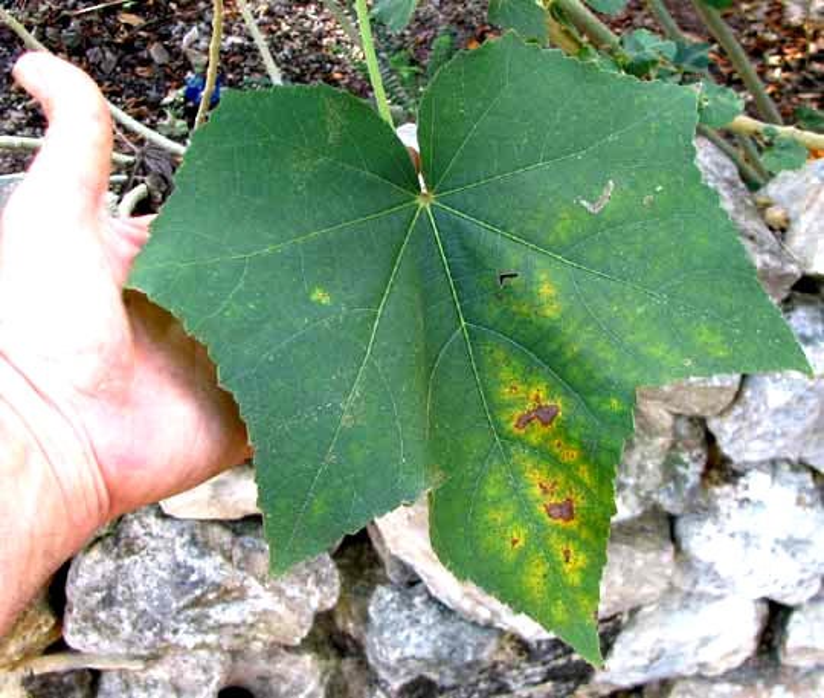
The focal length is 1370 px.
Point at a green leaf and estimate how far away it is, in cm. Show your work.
Position in the image: (461, 309)
Edge pixels: (136, 272), (800, 350)
Apparent span = sqrt((800 - 136)^2 + (350 - 272)^2) = 669 px
Physical span ≈ 25.0 cm
Distance = focal length * physical span / apparent span = 1370 * 25.0 / 669 = 51.2 cm
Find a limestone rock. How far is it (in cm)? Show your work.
Position in the image: (189, 590)
Edge pixels: (67, 590), (339, 587)
Apparent span = sqrt((339 - 67)^2 + (590 - 587)^2) = 272 px
Physical span ≈ 14.5 cm
Distance = focal length * physical span / apparent span = 1370 * 14.5 / 272 = 73.0 cm
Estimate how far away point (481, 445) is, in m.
0.517
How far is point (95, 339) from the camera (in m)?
0.524
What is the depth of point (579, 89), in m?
0.516
